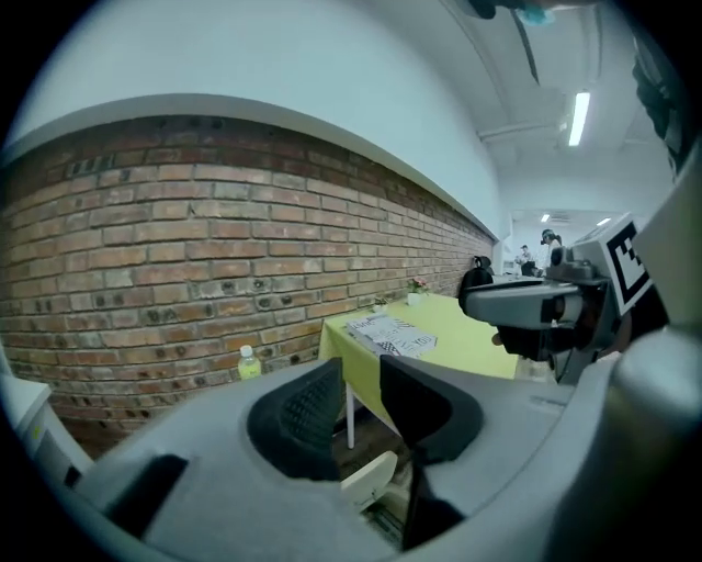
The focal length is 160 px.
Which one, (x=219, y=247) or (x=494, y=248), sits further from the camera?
(x=494, y=248)

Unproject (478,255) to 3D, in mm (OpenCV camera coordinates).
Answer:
(1748, -323, 2033)

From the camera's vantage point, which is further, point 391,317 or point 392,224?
point 392,224

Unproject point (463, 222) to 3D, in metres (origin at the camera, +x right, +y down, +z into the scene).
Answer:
(1.119, -0.579, 1.502)

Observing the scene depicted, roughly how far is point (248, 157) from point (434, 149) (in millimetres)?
975

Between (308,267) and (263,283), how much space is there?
164 millimetres

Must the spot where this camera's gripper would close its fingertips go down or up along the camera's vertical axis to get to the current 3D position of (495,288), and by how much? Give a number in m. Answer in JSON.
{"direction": "up", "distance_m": 0.043}

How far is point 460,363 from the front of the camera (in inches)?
13.96

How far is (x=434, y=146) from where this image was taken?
78.8 cm

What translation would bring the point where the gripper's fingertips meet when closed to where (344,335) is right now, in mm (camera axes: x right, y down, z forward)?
(-43, 132, 408)

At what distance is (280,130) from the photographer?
43.5 centimetres

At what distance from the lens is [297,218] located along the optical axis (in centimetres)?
53.2

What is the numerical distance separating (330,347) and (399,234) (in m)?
0.66

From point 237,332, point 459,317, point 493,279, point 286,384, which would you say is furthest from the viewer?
point 493,279

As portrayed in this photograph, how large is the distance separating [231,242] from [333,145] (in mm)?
536

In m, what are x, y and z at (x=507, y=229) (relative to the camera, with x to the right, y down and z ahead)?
(3.136, -0.994, 2.652)

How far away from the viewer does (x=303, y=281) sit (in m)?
0.57

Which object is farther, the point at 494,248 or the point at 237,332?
the point at 494,248

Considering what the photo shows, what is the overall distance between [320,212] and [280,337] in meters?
0.47

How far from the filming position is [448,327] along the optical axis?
0.56 m

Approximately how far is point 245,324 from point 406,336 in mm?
494

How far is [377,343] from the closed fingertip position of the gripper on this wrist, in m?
0.32

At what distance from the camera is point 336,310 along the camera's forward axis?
0.67 meters

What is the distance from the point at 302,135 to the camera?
48.4 cm

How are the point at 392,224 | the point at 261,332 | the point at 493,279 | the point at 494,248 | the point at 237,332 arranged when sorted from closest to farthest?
the point at 237,332
the point at 261,332
the point at 392,224
the point at 493,279
the point at 494,248

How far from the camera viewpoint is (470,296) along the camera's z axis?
0.13 metres

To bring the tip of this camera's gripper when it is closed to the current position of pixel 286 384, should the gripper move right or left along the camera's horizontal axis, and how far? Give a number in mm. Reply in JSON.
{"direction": "left", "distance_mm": 43}
